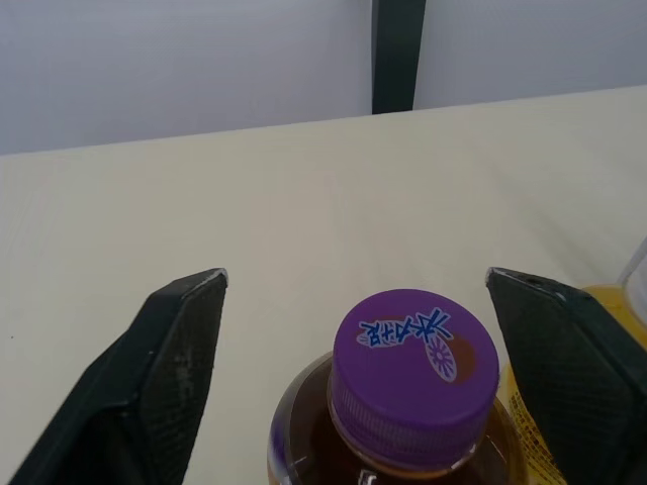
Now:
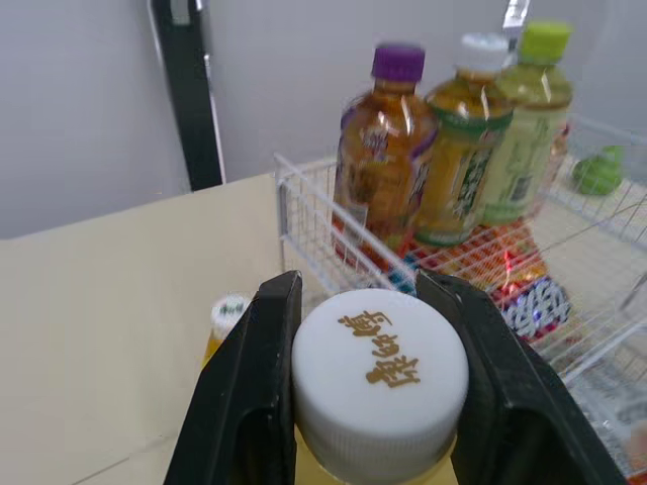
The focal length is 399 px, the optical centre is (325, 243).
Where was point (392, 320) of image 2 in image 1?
moved
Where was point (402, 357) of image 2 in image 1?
moved
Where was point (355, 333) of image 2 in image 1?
moved
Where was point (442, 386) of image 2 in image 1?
moved
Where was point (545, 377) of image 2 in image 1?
on the gripper
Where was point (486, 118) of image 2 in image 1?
out of view
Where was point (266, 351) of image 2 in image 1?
on the gripper
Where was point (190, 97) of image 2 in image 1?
out of view
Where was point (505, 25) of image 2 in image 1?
out of view
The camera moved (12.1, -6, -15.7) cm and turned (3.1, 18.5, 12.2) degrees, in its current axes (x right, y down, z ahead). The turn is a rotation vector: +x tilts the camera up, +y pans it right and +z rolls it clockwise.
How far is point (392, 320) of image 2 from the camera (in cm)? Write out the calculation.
In image 1: it moved, so can't triangulate
Estimated depth: about 7.6 cm
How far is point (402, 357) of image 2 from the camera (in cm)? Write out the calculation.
In image 1: it moved, so can't triangulate
Estimated depth: about 7.0 cm
